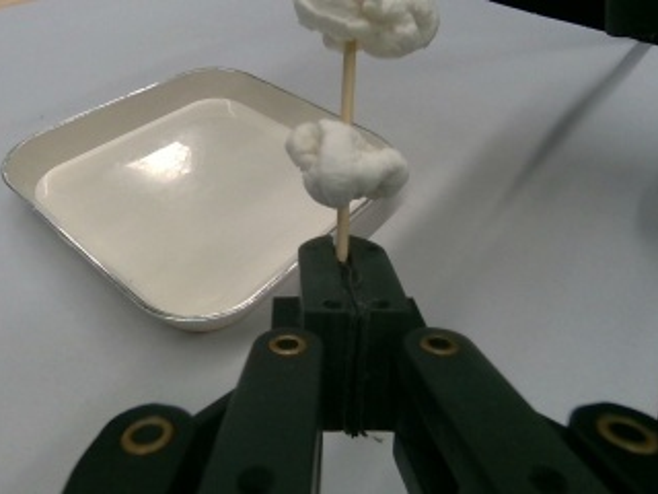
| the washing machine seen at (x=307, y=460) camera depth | Not in this picture. |
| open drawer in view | False. |
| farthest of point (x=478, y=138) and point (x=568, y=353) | Point (x=478, y=138). |
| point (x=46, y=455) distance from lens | 13 cm. |
